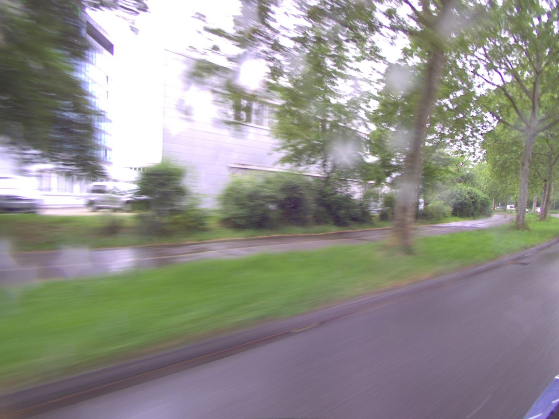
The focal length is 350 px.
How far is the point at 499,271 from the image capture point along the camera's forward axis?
27.9ft

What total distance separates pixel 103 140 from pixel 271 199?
279 inches

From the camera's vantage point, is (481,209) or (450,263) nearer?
(450,263)

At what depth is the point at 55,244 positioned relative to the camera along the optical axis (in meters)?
9.98

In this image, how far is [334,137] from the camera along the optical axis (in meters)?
18.8

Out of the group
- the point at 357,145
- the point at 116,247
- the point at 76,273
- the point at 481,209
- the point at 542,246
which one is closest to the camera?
the point at 76,273

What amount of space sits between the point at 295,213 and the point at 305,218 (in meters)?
0.77

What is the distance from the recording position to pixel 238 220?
1440 cm

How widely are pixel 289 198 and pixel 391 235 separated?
24.2 feet

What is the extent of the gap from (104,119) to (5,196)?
15.5ft

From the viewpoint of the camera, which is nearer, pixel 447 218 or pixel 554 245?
pixel 554 245

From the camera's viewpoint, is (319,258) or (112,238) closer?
(319,258)

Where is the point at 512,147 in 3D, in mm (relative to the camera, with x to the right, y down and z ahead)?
(20169, -5156, 29499)

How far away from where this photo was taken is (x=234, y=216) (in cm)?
1430

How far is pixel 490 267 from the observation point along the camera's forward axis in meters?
8.90

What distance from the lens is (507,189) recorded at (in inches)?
2849

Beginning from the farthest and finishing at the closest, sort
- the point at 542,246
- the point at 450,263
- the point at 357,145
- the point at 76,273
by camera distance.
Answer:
the point at 357,145
the point at 542,246
the point at 450,263
the point at 76,273

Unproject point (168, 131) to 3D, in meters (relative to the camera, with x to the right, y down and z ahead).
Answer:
(-6.56, -4.47, 20.70)

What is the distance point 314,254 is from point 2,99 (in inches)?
314

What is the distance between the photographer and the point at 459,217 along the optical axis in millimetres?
30790

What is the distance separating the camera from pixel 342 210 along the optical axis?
18255mm

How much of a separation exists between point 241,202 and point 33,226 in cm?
730

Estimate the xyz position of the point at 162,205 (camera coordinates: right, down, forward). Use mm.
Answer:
(-3985, -122, 11907)
